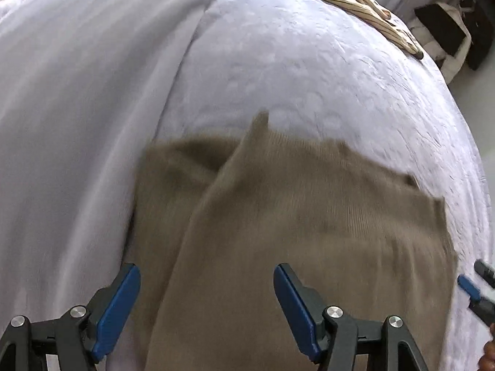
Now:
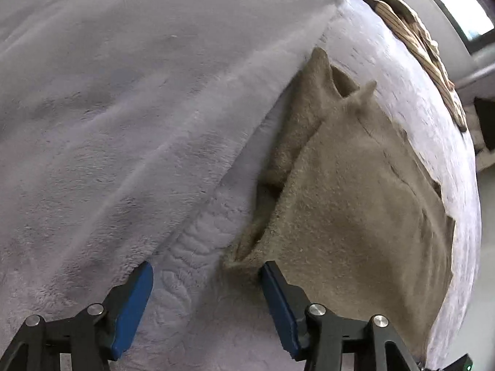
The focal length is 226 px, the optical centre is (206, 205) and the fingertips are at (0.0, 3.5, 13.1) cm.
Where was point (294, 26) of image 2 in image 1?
[128, 102]
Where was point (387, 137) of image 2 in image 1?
[305, 186]
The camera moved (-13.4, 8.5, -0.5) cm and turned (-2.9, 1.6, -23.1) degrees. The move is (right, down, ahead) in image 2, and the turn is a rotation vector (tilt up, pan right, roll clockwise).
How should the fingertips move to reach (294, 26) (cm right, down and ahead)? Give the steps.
Match in image 1: (128, 102)
Lens distortion: too large to triangulate
Estimated depth ≈ 17.3 cm
Right of the camera ≈ 9.5 cm
Down from the camera ≈ -19.3 cm
From the fingertips = (right, down, depth) − fingertips = (9.5, -19.3, 17.3) − (0.0, 3.5, 13.1) = (9.5, -22.8, 4.2) cm
Would the fingertips close on that exact spot? no
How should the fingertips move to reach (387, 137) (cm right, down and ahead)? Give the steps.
Match in image 1: (305, 186)
Lens distortion: too large to triangulate
Estimated depth ≈ 19.5 cm
Right of the camera ≈ 21.3 cm
Down from the camera ≈ -8.0 cm
From the fingertips = (right, down, depth) − fingertips = (21.3, -8.0, 19.5) − (0.0, 3.5, 13.1) = (21.3, -11.5, 6.4) cm
Would the fingertips close on that exact spot? no
